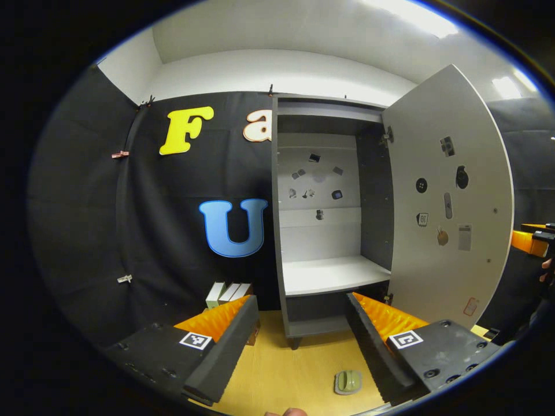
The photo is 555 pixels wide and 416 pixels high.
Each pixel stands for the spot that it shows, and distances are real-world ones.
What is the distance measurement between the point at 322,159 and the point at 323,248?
44.3cm

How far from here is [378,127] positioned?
1.782 feet

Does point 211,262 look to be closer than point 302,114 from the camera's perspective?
No

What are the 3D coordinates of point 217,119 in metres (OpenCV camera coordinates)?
(-0.334, -0.530, 0.844)

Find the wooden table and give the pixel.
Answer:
(278, 375)

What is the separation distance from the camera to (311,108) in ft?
1.64

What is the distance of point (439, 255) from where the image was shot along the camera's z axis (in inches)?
11.14

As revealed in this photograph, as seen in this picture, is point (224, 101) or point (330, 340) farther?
point (224, 101)

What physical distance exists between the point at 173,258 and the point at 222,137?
0.72m

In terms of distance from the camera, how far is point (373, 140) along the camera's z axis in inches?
23.53

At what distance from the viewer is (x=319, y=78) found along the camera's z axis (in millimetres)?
930

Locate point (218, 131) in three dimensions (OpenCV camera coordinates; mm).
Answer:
(-313, -445, 849)

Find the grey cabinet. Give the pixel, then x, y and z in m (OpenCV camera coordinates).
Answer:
[330,190], at (0.227, -0.084, 0.769)

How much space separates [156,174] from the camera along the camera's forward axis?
77.6cm

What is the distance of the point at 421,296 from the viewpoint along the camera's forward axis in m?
0.31

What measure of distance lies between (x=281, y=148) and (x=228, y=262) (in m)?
0.66

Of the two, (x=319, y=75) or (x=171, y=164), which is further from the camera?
(x=319, y=75)

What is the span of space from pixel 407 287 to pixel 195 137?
1.12 m

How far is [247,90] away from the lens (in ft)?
2.89
